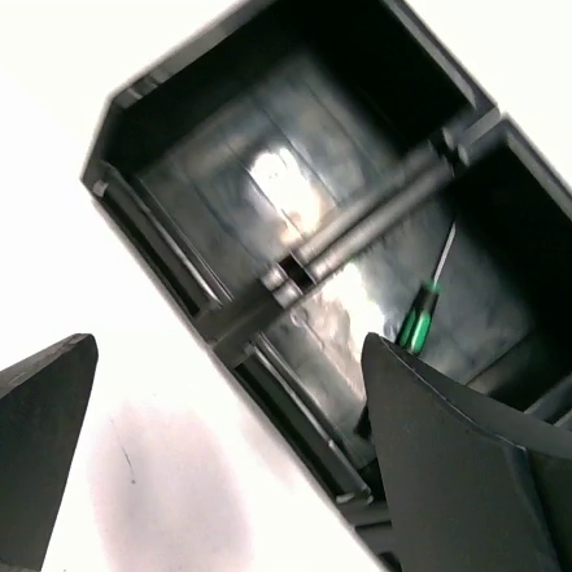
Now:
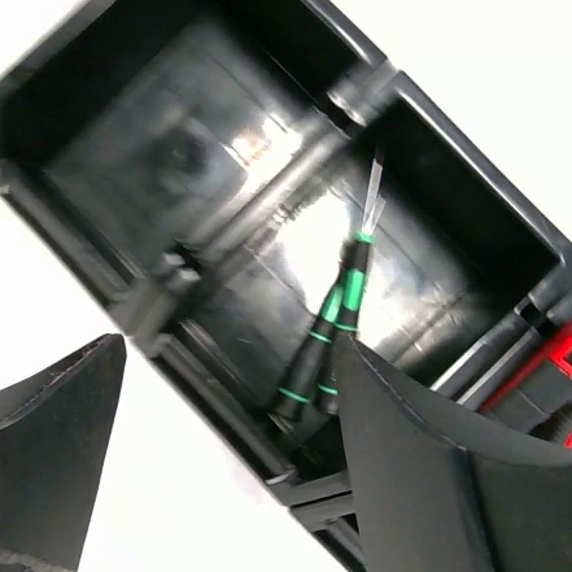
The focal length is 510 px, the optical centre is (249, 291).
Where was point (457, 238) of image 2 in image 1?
[530, 278]
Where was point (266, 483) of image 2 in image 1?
[335, 500]
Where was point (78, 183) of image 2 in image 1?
[166, 193]
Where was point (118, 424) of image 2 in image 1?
[183, 430]
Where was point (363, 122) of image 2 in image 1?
[467, 163]
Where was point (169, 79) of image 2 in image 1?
[264, 103]
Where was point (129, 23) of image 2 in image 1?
[244, 48]
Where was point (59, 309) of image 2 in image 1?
[135, 312]
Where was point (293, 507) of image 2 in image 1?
[359, 527]
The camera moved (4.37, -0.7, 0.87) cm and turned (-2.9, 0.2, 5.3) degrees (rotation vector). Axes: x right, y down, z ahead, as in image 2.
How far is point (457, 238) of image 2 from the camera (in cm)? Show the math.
In image 1: (530, 278)
Lens distortion: small
With the camera's turn undone = (530, 278) rotated by (2.9, -0.2, -5.3) degrees = (525, 226)
Disparity in x = 525 - 457 = 68 px
Pixels from centre = 525 - 249 = 276 px
Depth = (focal length · move right - pixels from centre · move ahead) / disparity = (510 · 4.37 - 276 · 0.87) / 68 = (2228.7 - 240.12) / 68 = 1988.58 / 68 = 29.2 cm
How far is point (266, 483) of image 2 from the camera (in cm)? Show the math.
In image 1: (335, 500)
Lens distortion: small
With the camera's turn undone = (335, 500) rotated by (2.9, -0.2, -5.3) degrees = (349, 462)
Disparity in x = 349 - 266 = 83 px
Pixels from centre = 349 - 249 = 100 px
Depth = (focal length · move right - pixels from centre · move ahead) / disparity = (510 · 4.37 - 100 · 0.87) / 83 = (2228.7 - 87) / 83 = 2141.7 / 83 = 25.8 cm
